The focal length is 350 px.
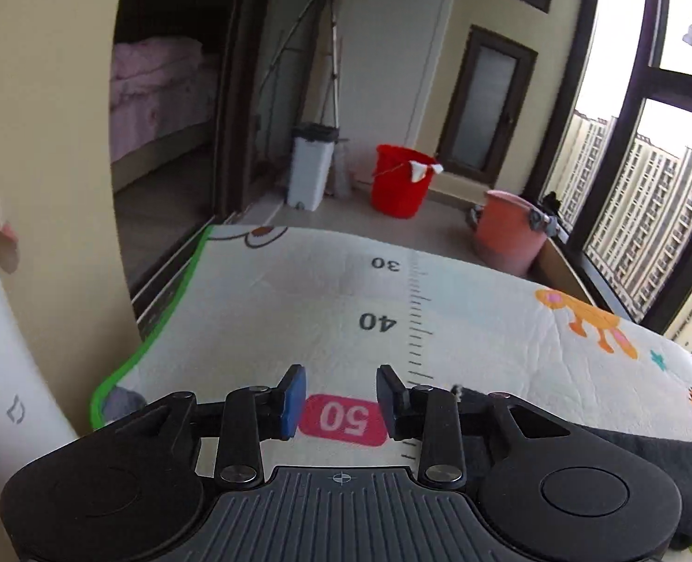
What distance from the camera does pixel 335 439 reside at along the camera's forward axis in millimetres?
198

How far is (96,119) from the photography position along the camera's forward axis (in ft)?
1.236

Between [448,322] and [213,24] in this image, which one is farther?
[213,24]

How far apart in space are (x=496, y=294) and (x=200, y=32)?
74.79 inches

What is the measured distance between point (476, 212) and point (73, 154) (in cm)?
204.9

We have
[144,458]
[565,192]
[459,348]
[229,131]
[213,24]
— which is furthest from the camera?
[565,192]

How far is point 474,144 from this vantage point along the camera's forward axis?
1.951 meters

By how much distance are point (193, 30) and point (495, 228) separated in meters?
1.829

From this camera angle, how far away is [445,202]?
2.108 m

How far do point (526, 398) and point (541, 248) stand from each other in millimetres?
1602

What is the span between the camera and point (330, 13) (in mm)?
1532

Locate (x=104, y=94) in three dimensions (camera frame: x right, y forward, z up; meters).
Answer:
(-0.358, 0.370, 0.283)

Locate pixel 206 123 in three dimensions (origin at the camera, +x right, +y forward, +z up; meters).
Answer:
(-0.871, 1.902, 0.999)

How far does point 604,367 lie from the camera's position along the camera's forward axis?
0.310 m

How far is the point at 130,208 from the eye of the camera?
1.265m

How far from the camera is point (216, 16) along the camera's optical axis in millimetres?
1360

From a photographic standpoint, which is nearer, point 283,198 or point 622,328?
point 622,328

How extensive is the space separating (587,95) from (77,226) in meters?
2.419

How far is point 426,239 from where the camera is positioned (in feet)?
5.494

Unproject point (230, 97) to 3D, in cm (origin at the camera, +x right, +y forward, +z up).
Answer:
(-40.6, 106.3, 65.2)

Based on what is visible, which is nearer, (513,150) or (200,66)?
(200,66)

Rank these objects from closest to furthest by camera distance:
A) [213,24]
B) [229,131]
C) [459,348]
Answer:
[459,348] < [229,131] < [213,24]

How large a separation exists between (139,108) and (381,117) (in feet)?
4.338
